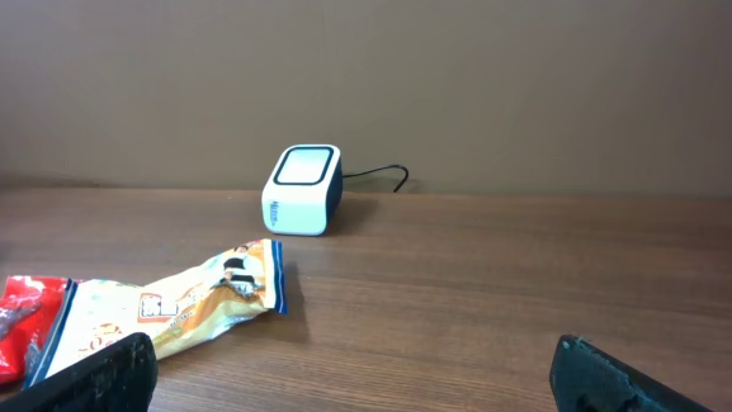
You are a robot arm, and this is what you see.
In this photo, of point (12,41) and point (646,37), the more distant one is point (12,41).
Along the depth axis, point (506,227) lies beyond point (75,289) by 4.8 in.
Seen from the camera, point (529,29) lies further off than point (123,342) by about 17.0 in.
